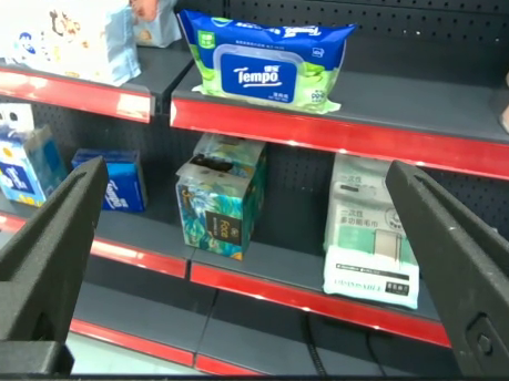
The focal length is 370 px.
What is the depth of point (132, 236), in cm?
81.3
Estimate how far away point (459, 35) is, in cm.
61.7
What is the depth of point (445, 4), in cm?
59.9
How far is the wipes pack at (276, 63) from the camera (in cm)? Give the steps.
Physical size ≈ 18.2 cm
Opposite edges: (193, 56), (338, 69)
Size in the image = √((338 - 193)² + (69 - 56)²) = 146 px
Depth = focal length × physical size / size in the image = 370 × 18.2 / 146 = 46.1 cm
